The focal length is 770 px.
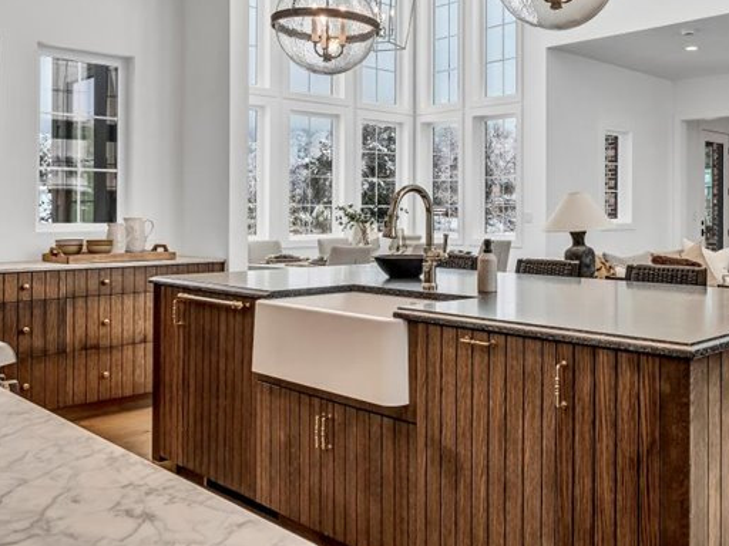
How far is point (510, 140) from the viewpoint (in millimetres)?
8469

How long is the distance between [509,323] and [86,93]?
4.34 metres

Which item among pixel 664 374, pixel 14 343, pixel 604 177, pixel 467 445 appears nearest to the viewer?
pixel 664 374

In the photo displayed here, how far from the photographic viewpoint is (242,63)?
17.0 feet

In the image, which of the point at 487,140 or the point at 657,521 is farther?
the point at 487,140

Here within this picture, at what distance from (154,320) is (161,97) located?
2377 mm

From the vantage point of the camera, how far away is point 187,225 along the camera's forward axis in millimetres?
5596

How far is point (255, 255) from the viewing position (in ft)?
26.9

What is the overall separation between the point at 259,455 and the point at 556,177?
567 centimetres

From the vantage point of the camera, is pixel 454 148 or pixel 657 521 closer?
pixel 657 521

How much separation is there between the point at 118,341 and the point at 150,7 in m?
2.27

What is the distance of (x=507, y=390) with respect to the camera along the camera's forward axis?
2009mm

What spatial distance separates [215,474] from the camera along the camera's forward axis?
3.40m

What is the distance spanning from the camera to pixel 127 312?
16.5 feet

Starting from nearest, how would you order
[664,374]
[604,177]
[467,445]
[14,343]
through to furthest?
[664,374] → [467,445] → [14,343] → [604,177]

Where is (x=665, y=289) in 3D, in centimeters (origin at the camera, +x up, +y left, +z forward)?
(-7, -112, 271)

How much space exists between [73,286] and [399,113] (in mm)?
5413

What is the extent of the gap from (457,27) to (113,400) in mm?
6047

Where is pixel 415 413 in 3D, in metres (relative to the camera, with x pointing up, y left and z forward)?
(-0.41, -0.16, 2.31)

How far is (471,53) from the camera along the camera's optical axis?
880 cm

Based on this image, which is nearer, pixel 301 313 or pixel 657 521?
pixel 657 521

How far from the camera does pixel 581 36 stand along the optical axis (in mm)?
7243

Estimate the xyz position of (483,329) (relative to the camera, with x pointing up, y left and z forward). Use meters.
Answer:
(-0.15, -0.33, 2.06)
